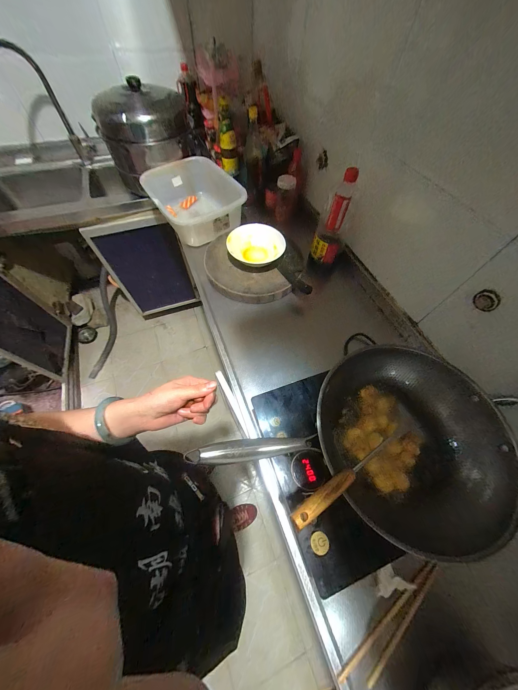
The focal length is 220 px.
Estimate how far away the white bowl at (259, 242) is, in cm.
75.9
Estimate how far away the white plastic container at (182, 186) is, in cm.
89.1
